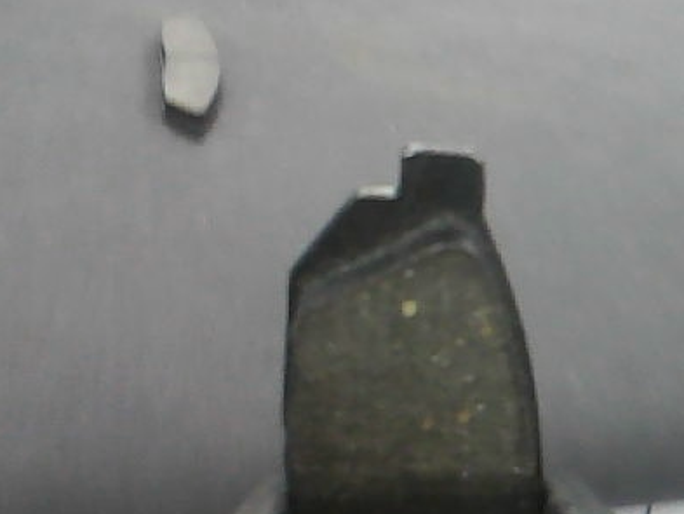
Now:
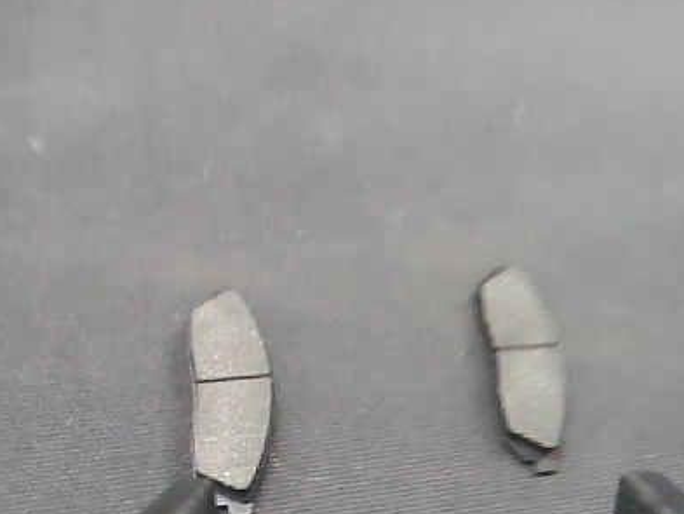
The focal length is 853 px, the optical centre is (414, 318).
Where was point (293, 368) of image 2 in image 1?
[236, 70]
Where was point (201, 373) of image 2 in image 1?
[168, 51]
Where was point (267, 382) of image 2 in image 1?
[216, 65]
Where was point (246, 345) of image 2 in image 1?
[203, 44]
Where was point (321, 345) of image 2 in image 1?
[257, 62]
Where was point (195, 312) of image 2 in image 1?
[166, 22]
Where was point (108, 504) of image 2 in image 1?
[97, 116]
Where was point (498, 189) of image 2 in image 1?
[395, 3]
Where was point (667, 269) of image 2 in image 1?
[517, 61]
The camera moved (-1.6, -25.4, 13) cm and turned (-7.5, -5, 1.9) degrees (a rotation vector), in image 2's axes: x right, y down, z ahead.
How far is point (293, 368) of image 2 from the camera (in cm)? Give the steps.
In image 1: (236, 70)
Lens distortion: small
With the camera's turn undone = (236, 70) rotated by (7.5, 5, -1.9) degrees = (296, -47)
Disparity in y = -47 - 368 = -415 px
Pixels from centre = -47 - 318 = -365 px
Depth = (focal length · move down - pixels from centre · move ahead) / disparity = (853 · (-25.4) - (-365) · 13) / (-415) = (-21666.2 - (-4745)) / (-415) = -16921.2 / (-415) = 40.8 cm
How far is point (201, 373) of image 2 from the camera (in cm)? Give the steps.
In image 1: (168, 51)
Lens distortion: small
With the camera's turn undone = (168, 51) rotated by (7.5, 5, -1.9) degrees = (226, -63)
Disparity in y = -63 - 373 = -436 px
Pixels from centre = -63 - 318 = -381 px
Depth = (focal length · move down - pixels from centre · move ahead) / disparity = (853 · (-25.4) - (-381) · 13) / (-436) = (-21666.2 - (-4953)) / (-436) = -16713.2 / (-436) = 38.3 cm
